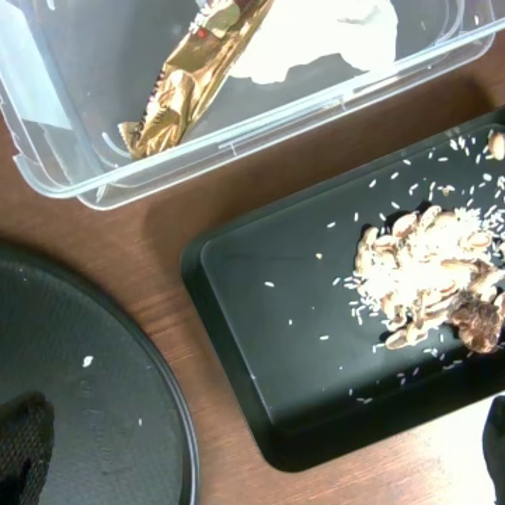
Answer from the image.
Query: left or right for the gold wrapper near (x=211, y=46)
Result: The answer is left.
Query: How far away along the pointing direction is the black rectangular tray near (x=305, y=378) from the gripper fingertips?
Result: 21.1 cm in the pointing direction.
Query: depth from camera for the gold wrapper near (x=211, y=46)
Result: Its depth is about 27.8 cm.
Query: If you want to line up with the black rectangular tray near (x=305, y=378), is it a left or a right move?
Result: Right.
Query: In the image, to point at the gold wrapper near (x=211, y=46), up or down for the end effector?
Result: Up, in its own frame.
